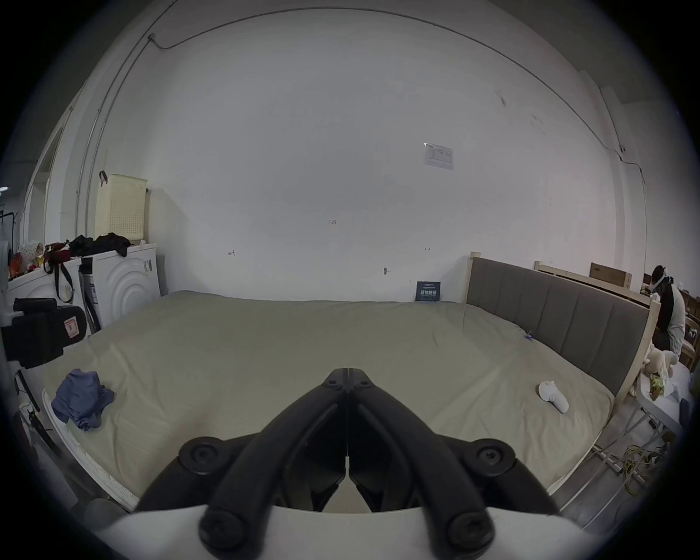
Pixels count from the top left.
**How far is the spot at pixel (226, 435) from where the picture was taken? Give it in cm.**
29.3 cm from the camera.

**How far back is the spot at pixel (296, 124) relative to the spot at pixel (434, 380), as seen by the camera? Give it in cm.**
I'd say 51.4 cm.

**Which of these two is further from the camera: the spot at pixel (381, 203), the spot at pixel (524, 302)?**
The spot at pixel (381, 203), I'd say.

